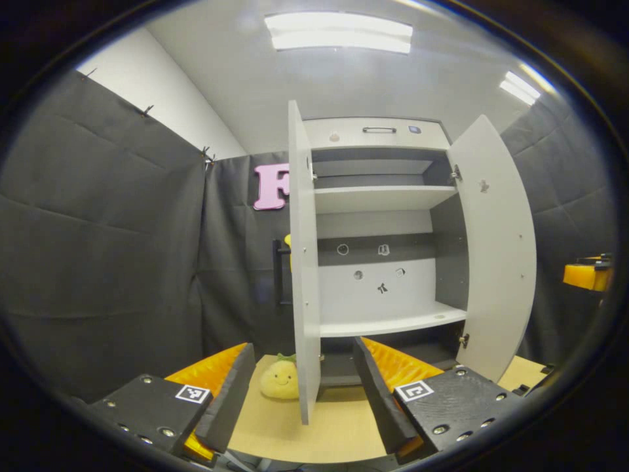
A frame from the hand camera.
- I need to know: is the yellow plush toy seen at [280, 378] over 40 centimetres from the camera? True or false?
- true
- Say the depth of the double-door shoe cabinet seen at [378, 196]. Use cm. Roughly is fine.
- The double-door shoe cabinet seen at [378, 196] sits about 67 centimetres away.
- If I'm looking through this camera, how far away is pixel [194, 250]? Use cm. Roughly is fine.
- It's 105 centimetres away.
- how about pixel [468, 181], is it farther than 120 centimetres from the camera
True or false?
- false
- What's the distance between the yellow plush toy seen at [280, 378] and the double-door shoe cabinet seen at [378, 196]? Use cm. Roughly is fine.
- My estimate is 82 centimetres.
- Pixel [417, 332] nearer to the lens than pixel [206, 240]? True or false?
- true
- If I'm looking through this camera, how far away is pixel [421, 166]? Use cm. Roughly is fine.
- Pixel [421, 166] sits about 78 centimetres away.
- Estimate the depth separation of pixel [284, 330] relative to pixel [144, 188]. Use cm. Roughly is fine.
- Estimated 34 centimetres.
